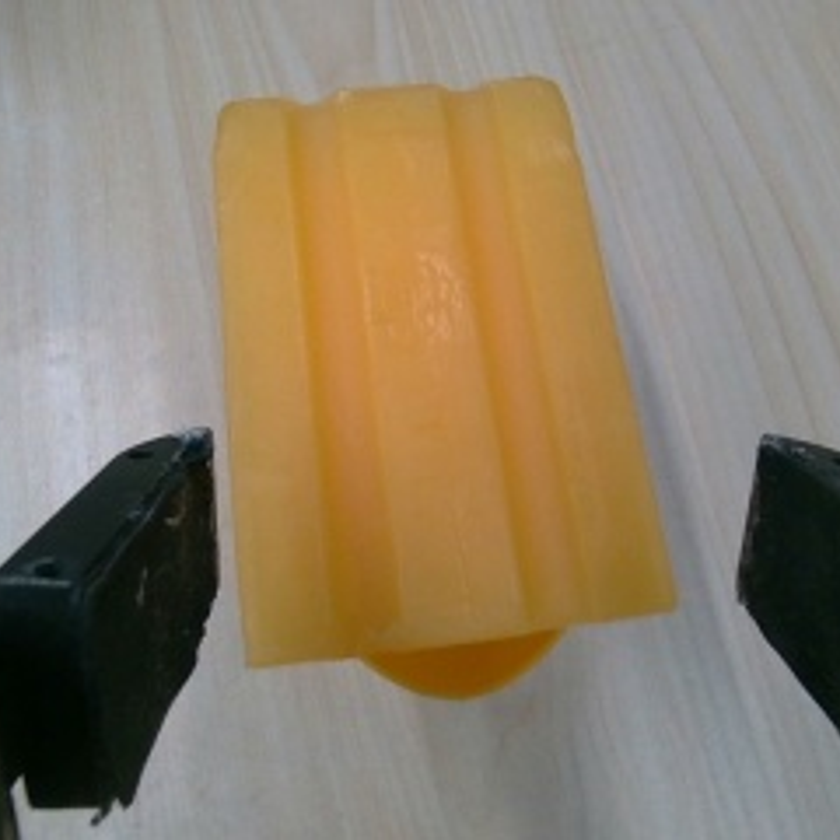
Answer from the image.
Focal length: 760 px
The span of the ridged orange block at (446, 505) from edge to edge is 7.0 centimetres.
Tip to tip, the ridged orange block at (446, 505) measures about 11.9 centimetres.
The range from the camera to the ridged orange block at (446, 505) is 12.8 centimetres.
